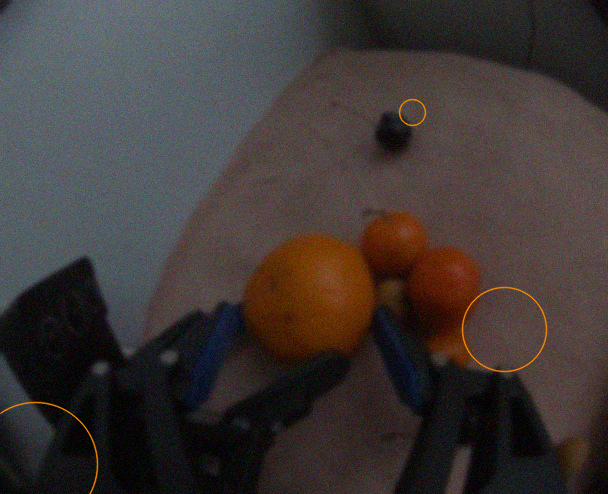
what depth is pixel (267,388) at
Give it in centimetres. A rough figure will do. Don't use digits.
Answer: eight centimetres
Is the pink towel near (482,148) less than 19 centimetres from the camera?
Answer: yes
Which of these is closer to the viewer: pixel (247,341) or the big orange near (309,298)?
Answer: the big orange near (309,298)
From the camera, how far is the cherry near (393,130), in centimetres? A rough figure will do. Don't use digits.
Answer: fifteen centimetres
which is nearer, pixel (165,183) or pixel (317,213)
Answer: pixel (317,213)
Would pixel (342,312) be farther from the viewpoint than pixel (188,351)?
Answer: yes
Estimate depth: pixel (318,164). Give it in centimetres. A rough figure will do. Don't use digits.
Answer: twenty centimetres
